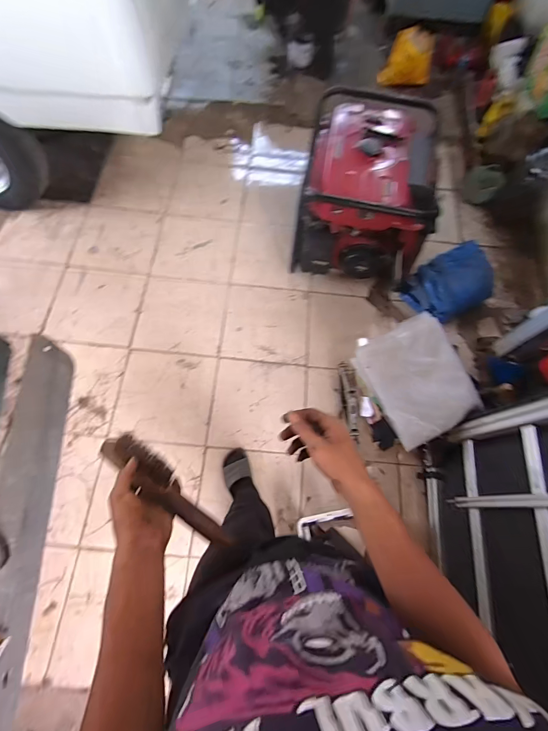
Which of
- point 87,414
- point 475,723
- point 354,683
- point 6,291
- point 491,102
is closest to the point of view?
point 475,723

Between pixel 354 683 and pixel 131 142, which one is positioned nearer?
pixel 354 683

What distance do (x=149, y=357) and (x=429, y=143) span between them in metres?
1.49

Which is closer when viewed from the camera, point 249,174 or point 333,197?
point 333,197

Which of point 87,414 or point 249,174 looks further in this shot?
point 249,174

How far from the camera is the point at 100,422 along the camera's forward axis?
147.8 centimetres

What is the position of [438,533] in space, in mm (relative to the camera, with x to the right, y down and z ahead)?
(582, 596, 1257)

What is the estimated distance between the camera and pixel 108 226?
1.76 meters

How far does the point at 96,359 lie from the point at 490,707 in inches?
65.09

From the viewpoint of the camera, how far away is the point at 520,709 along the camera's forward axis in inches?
8.35

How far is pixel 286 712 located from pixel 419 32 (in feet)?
9.12

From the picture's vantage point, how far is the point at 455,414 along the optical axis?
1.24m

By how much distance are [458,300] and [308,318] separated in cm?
72.8

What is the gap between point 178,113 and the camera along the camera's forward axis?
1978 mm

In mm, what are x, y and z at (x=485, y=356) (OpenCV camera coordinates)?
(1016, -42, 1703)

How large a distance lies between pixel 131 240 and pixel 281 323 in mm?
847

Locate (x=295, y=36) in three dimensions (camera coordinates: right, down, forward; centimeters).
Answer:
(12.3, -185.4, 200.3)

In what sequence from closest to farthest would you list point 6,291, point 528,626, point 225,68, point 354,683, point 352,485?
point 354,683 → point 352,485 → point 528,626 → point 6,291 → point 225,68

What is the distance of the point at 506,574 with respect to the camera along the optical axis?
100.7cm

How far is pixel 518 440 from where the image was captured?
105.8 centimetres

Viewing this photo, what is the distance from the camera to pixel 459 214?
198.8 centimetres

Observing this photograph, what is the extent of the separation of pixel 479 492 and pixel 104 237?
1.91 metres

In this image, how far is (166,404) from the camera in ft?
5.06
